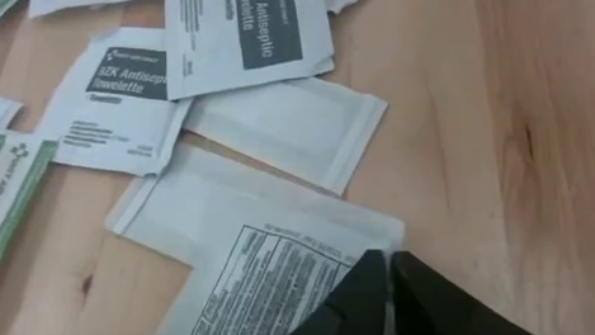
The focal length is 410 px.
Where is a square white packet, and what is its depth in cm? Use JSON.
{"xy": [249, 36], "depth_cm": 13.9}
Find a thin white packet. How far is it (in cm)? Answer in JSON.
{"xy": [113, 119], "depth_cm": 13.6}
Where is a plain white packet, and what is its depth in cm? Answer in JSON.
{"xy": [161, 210], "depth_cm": 12.4}
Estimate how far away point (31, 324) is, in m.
0.117
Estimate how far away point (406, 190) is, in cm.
11.7
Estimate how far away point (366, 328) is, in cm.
6.5
